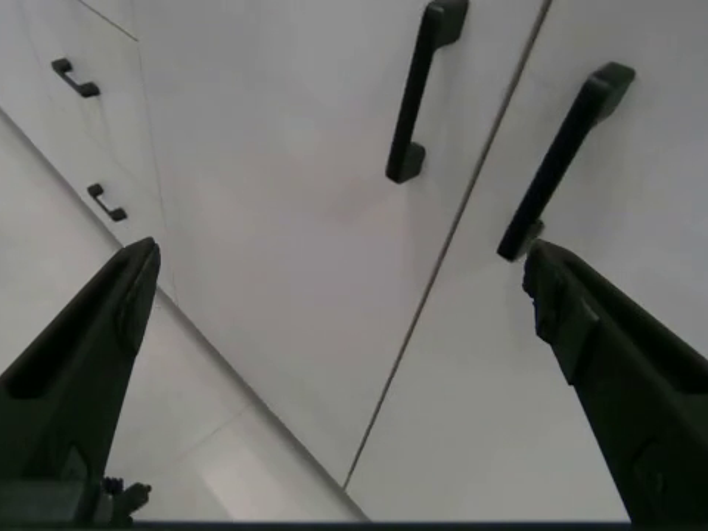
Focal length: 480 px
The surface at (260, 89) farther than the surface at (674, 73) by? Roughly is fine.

0.18 m behind.

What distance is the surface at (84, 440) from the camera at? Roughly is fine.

About 0.08 m from the camera.

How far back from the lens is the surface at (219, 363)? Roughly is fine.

Roughly 0.82 m.

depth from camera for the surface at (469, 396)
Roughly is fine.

Roughly 0.36 m from the viewpoint.

